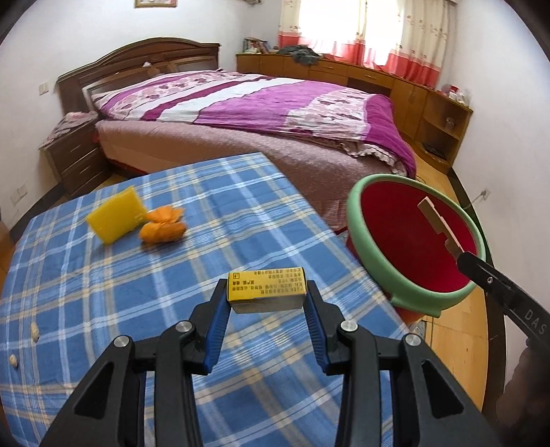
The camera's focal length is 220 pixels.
> What's the distance to the point at (196, 269) from the camera position?
(a) 14.4 centimeters (b) 56.8 centimeters (c) 22.7 centimeters (d) 35.9 centimeters
c
> Tell me the distance from the camera to the point at (198, 71).
(a) 103.5 centimeters (b) 55.4 centimeters (c) 193.6 centimeters
c
> Could you check which is nearer to the camera, the point at (331, 265) or the point at (449, 240)?
(a) the point at (449, 240) (b) the point at (331, 265)
a
> Depth check: is the point at (116, 177) in front of the point at (303, 347) from the camera's point of view?
(a) Yes (b) No
b
> How far is the point at (207, 155) from where the picture was taken?
(a) 38.7 centimeters (b) 83.2 centimeters (c) 18.0 centimeters
b
> How far is it from the point at (331, 265) over to the point at (207, 155)?
(a) 22.9 centimeters (b) 12.6 centimeters (c) 75.4 centimeters (d) 41.5 centimeters
c
